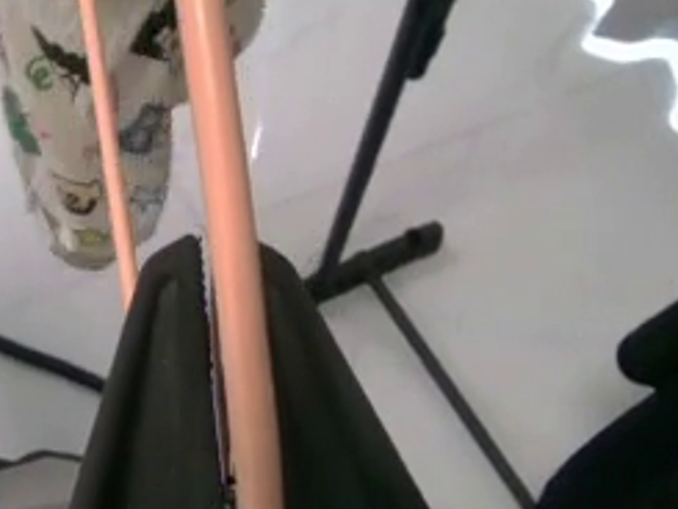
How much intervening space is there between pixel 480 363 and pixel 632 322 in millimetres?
222

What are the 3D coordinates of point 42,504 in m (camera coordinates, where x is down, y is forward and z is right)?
(0.253, 0.857, -0.295)

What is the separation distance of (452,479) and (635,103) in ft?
2.22

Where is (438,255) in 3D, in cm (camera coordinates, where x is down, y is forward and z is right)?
(0.3, 140.1, 14.0)

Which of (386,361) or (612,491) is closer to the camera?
(612,491)

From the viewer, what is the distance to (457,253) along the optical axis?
1405 millimetres

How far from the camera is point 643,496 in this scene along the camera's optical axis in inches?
29.67

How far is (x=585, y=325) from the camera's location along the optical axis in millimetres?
1367

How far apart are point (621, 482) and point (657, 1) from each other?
928 mm

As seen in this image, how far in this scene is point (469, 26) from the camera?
5.215 feet

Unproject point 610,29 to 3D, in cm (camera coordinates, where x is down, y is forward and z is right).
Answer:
(-35.7, 156.6, 41.7)

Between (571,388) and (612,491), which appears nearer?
(612,491)

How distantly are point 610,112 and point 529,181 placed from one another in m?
0.18

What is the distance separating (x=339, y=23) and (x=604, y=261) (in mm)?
578

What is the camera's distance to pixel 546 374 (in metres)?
1.33

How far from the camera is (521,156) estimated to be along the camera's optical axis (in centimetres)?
148.8

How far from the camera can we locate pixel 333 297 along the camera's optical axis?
133.8cm

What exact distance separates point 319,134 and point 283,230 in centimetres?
18.7

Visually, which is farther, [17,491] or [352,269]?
[352,269]

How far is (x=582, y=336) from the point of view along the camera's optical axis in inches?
53.56

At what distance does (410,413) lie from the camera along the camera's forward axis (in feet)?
4.22
